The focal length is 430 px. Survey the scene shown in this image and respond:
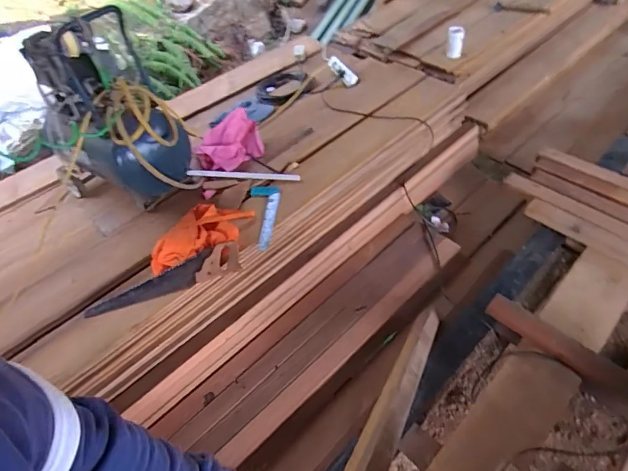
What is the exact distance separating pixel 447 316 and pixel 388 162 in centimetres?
67.4

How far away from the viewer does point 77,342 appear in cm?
125.3

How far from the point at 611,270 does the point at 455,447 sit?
904 mm

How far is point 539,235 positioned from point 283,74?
1471mm

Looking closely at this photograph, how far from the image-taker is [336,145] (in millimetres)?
1770

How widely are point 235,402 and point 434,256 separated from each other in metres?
0.93

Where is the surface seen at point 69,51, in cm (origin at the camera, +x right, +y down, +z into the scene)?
(-70.9, -53.4, 123.2)

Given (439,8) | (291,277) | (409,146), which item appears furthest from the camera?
(439,8)

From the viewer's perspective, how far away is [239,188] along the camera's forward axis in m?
1.61

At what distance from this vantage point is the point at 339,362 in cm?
147.5

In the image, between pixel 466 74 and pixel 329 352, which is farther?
pixel 466 74

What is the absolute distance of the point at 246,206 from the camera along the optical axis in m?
1.56

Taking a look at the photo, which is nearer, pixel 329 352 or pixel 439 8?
pixel 329 352

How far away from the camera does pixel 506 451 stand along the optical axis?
3.652ft

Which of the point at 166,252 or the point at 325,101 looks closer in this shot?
the point at 166,252

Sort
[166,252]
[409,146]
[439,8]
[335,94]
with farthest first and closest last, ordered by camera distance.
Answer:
1. [439,8]
2. [335,94]
3. [409,146]
4. [166,252]

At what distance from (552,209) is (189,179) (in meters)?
1.41

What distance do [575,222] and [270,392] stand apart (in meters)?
1.28

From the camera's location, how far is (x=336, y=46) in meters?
2.50

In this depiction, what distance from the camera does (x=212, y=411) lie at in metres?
1.37

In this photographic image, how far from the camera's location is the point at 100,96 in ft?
4.42

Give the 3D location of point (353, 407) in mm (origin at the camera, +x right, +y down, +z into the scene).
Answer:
(128, 562, 1390)

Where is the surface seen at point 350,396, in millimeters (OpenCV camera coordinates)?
(121, 534, 1413)
